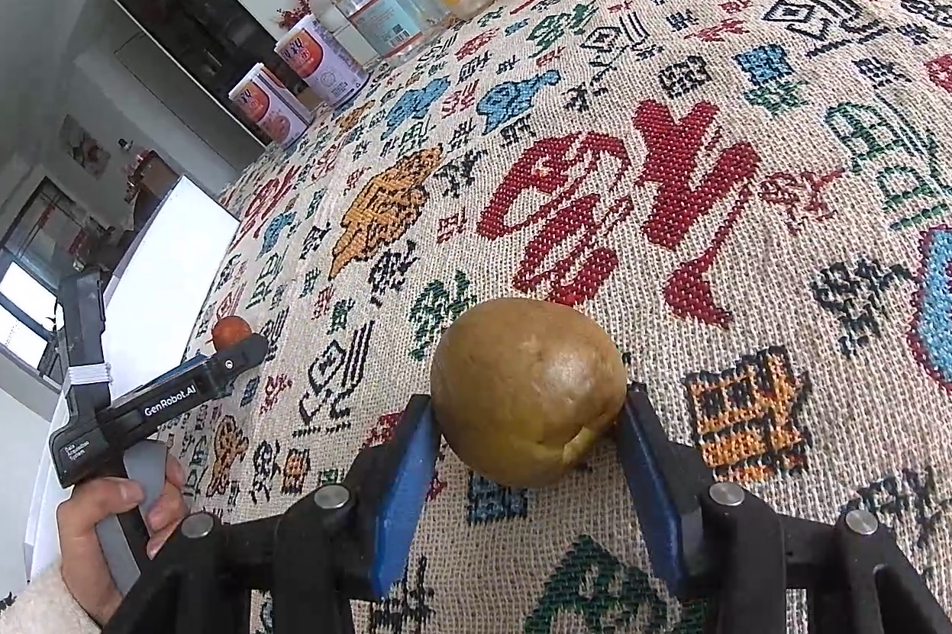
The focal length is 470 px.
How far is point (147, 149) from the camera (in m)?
3.269
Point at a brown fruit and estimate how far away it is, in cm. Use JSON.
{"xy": [528, 391], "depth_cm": 10.2}
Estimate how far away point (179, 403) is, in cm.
19.9
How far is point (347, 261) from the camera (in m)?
0.268
